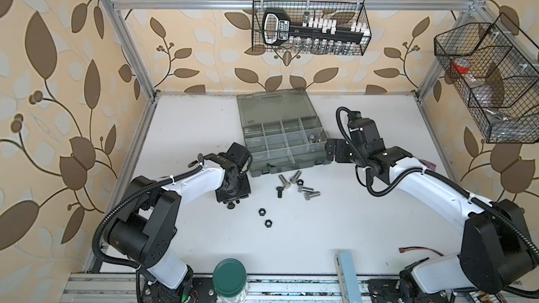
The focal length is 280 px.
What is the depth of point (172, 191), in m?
0.496
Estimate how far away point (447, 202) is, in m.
0.489
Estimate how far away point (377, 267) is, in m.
0.801
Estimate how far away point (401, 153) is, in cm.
62.7
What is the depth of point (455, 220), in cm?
47.9
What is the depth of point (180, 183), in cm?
52.9
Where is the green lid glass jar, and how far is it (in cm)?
(229, 270), 69.7 cm
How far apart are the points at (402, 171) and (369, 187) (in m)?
0.074
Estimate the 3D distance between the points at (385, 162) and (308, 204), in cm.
37.7
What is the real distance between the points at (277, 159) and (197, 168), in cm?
46.9
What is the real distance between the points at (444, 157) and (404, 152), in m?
0.586
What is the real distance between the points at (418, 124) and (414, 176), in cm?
65.2
